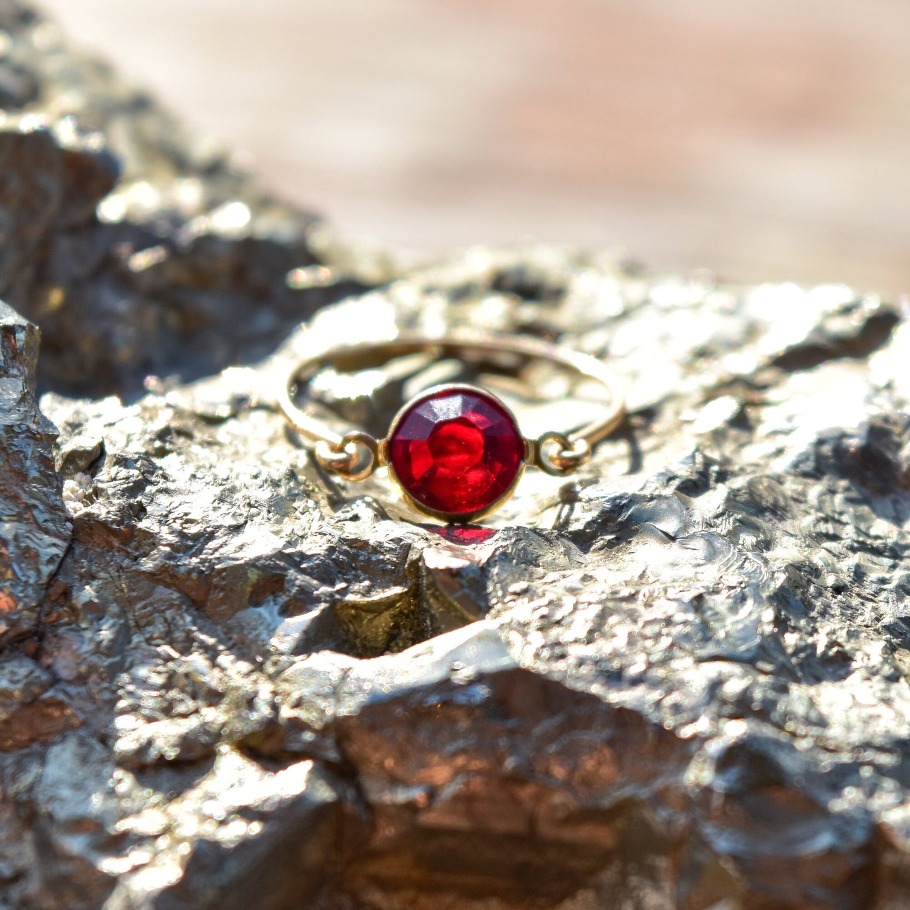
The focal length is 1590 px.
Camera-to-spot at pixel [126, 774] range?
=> Roughly 7.3 cm
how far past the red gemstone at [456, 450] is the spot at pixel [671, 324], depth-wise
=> Roughly 2.0 cm
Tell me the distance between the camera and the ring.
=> Roughly 8.9 cm
